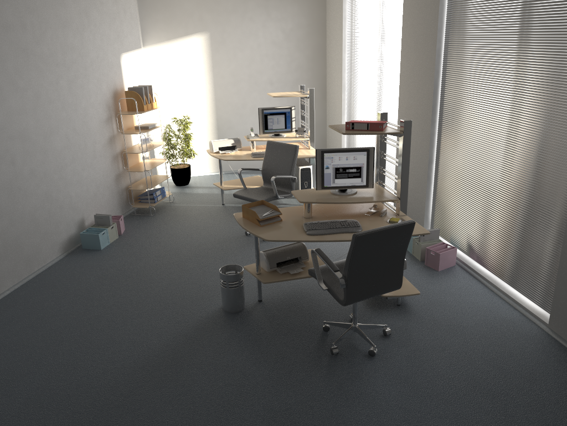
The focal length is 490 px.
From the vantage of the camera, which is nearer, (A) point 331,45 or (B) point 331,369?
(B) point 331,369

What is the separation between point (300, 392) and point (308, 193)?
1.82 metres

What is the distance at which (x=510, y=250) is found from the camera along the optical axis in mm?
4321

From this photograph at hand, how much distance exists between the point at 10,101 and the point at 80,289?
191 cm

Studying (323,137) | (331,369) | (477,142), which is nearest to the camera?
(331,369)

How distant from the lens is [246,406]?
126 inches

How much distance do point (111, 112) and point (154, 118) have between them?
178cm

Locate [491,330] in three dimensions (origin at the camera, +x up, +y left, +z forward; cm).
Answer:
(-94, -166, 390)

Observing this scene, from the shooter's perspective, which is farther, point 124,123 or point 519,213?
point 124,123

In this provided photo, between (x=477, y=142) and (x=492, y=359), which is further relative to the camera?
(x=477, y=142)

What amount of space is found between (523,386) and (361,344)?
44.5 inches

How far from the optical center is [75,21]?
5.54m

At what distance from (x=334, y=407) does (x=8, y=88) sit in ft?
13.4

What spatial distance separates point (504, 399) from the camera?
3.18 m

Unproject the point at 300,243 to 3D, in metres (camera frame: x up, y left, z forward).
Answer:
(-0.29, -0.16, 4.55)

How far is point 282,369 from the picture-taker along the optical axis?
3538mm

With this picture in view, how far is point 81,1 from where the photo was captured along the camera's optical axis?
5.61 meters

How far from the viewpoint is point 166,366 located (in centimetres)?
362

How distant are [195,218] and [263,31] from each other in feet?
11.4

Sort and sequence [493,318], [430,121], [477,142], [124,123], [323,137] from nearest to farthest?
[493,318], [477,142], [430,121], [124,123], [323,137]

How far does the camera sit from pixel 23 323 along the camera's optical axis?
4229 millimetres

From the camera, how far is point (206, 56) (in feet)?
26.0

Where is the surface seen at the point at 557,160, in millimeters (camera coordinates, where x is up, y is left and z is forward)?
(396, -2056, 3680)
